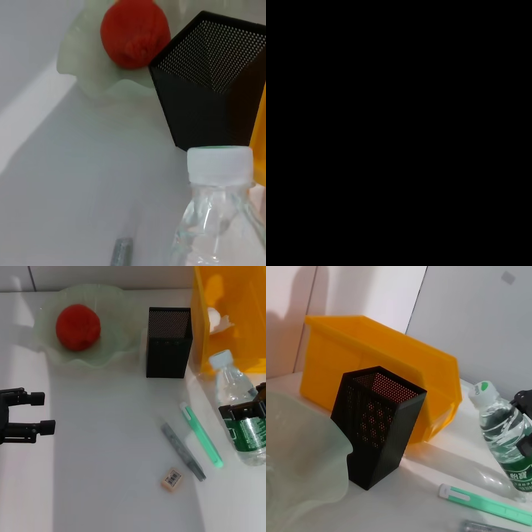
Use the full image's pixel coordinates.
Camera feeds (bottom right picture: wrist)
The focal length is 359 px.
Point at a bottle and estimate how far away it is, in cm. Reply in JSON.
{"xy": [512, 445], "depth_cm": 41.6}
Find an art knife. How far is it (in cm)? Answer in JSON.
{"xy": [489, 506], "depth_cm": 42.5}
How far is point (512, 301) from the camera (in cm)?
85.2
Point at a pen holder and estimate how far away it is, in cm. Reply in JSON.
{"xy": [377, 420], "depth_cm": 36.3}
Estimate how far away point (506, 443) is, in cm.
41.8
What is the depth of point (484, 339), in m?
0.89
